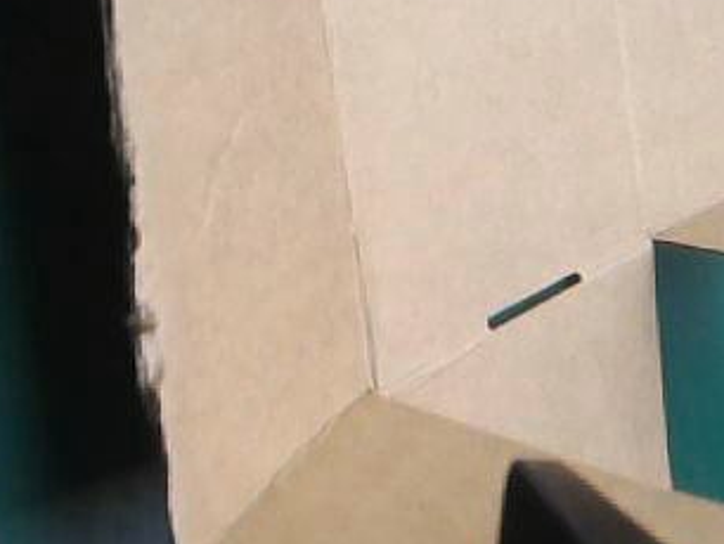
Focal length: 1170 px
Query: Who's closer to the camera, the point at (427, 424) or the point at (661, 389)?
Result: Looks like the point at (427, 424).
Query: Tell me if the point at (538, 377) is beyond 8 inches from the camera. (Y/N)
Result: Y
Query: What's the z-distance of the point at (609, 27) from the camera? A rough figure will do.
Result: It's roughly 16 inches from the lens.
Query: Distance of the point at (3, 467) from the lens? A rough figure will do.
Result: Roughly 8 inches from the viewpoint.
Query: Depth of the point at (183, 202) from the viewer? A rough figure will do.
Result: The camera is 8 inches from the point at (183, 202).
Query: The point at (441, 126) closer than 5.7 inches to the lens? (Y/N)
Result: N
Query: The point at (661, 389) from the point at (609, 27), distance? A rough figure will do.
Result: The distance is about 5 inches.
